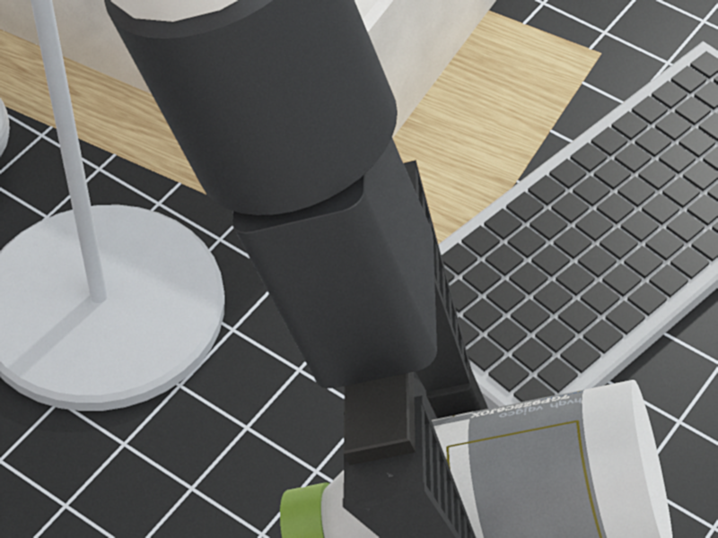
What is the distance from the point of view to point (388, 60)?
1.02 metres

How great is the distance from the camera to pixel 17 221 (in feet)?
3.43

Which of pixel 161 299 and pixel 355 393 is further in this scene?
pixel 161 299

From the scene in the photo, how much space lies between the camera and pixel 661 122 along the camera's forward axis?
42.28 inches

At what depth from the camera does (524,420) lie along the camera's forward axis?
51.9 cm

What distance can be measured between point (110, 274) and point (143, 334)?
0.156ft

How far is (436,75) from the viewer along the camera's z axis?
1.12m

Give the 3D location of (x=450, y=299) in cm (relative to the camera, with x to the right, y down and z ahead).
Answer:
(2.8, 0.9, 53.5)

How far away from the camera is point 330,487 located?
542 millimetres

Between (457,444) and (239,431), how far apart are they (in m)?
0.45

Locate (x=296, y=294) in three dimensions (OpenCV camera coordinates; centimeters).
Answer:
(-1.5, 0.6, 43.1)

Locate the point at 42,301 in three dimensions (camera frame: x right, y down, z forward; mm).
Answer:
(-181, 19, 992)

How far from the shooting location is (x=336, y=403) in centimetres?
96.6

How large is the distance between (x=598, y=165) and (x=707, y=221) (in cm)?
7.6

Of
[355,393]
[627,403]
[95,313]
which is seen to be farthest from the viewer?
[95,313]

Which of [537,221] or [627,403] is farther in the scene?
[537,221]

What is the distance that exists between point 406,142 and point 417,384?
18.3cm

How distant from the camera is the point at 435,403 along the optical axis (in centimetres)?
54.7

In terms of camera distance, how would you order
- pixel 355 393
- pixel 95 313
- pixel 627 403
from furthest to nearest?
pixel 95 313 > pixel 627 403 > pixel 355 393

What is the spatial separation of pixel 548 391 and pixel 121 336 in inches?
9.47

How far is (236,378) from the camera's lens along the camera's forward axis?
976mm

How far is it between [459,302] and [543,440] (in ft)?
1.57

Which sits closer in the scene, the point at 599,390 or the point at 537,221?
the point at 599,390
